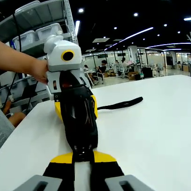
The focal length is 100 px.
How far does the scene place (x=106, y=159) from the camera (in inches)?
3.22

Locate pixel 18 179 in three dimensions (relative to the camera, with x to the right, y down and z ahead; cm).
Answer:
(-10.1, 11.2, 6.5)

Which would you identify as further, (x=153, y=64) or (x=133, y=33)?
(x=153, y=64)

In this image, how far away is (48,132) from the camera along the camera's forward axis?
18.2 centimetres

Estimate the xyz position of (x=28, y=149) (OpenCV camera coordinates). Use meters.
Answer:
(-0.119, 0.096, 0.131)

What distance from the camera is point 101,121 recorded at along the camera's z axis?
0.657 ft

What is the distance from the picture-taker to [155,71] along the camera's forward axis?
14.374 ft

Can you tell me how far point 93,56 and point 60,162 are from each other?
587.5cm

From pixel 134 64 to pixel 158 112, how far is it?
526.7 cm

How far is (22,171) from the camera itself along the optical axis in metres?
0.08

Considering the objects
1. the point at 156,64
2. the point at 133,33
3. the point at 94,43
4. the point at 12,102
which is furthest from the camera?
the point at 94,43

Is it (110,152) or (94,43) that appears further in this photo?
(94,43)

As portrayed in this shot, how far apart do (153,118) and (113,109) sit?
10.4cm

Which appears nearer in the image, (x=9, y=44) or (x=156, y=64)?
(x=9, y=44)

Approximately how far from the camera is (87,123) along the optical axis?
0.12 meters

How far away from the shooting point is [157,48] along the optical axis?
4941 mm

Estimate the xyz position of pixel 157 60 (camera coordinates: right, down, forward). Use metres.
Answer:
(3.509, -2.046, 4.531)

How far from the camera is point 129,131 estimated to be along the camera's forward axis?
0.15m

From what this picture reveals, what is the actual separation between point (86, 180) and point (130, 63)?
564.3 centimetres

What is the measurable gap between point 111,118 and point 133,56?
599.2cm

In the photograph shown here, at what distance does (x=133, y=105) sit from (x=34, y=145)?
0.25m

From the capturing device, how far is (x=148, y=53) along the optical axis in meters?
4.99

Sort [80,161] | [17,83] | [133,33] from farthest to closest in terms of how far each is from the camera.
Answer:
[133,33], [17,83], [80,161]
